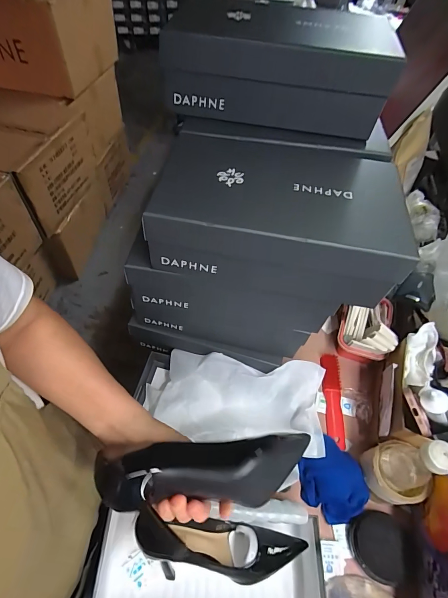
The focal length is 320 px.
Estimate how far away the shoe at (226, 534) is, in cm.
47.5
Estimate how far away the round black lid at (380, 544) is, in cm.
50.4
